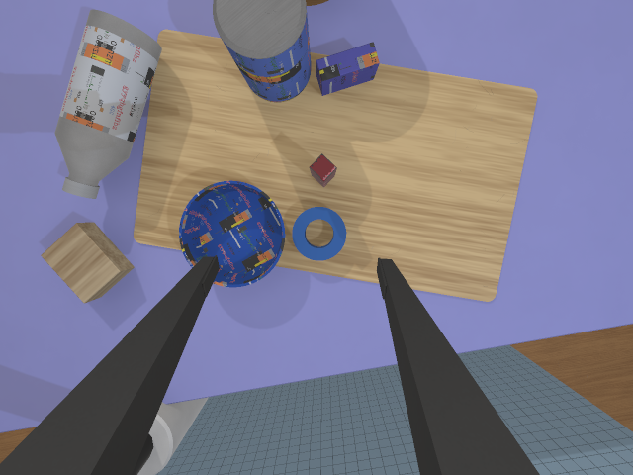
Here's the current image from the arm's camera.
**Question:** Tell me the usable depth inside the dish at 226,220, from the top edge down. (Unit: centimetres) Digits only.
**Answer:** 4

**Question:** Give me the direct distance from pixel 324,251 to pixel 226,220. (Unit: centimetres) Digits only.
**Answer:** 12

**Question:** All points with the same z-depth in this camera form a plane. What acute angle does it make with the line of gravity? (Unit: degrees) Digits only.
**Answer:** 86

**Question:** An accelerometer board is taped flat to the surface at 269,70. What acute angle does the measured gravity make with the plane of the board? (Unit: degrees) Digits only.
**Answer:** 0

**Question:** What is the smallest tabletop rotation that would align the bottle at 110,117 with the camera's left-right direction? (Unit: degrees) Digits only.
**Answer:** 70

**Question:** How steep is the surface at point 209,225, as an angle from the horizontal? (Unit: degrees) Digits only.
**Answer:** 0

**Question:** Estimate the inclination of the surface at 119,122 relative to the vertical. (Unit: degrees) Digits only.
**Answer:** 28

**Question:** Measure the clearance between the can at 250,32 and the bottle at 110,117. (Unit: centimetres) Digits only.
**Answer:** 8

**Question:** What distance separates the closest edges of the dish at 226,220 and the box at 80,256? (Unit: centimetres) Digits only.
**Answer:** 8

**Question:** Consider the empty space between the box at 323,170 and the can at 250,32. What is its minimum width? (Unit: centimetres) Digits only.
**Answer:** 8

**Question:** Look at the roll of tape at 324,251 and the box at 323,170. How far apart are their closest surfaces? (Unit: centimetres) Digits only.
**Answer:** 2

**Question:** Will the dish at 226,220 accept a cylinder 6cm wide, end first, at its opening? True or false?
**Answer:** True

